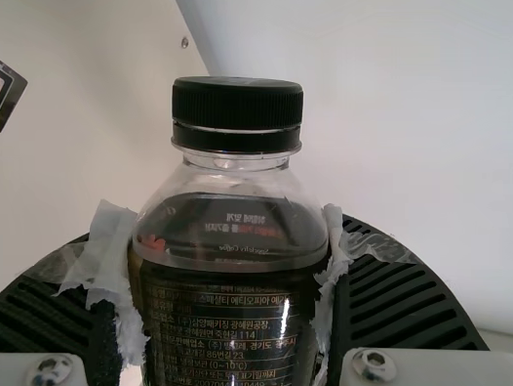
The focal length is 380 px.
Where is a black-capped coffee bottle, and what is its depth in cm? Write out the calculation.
Location: (234, 307)
Edges: (128, 265), (329, 265)
Size in pixels = 329 − 128 = 201 px
Physical size ≈ 5.3 cm
Distance = focal length × physical size ÷ size in pixels = 380 × 5.3 ÷ 201 = 10.0 cm
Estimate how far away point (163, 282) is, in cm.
9.4
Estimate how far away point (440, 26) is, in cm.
44.8
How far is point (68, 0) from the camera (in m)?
0.33
